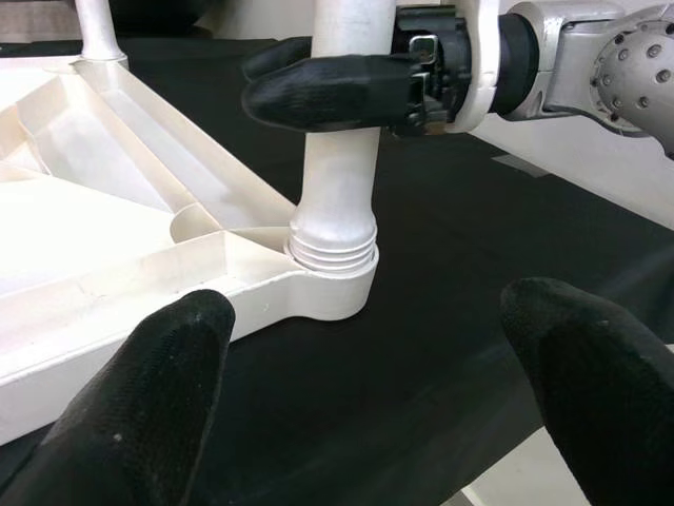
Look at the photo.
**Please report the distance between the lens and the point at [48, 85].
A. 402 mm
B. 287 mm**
A

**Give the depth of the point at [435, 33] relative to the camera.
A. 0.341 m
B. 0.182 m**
B

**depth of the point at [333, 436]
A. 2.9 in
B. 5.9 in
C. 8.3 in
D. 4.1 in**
C

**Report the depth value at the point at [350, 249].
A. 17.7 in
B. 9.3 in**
B

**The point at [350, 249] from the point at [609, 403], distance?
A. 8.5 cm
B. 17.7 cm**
B

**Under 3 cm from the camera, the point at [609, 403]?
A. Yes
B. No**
B

